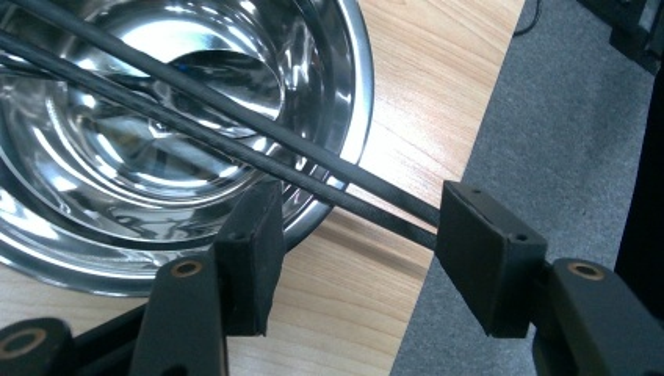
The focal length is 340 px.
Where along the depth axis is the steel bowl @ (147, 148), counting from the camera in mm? 134 millimetres
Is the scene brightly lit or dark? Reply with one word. Bright
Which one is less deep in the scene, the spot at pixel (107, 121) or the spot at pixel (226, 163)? the spot at pixel (107, 121)
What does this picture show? A black robotic gripper is positioned near a pair of dark chopsticks resting across a shiny metal bowl with a spoon in it, on a light wooden table.
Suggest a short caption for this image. Gripper reaching for chopsticks
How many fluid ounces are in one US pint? 16 fluid ounces
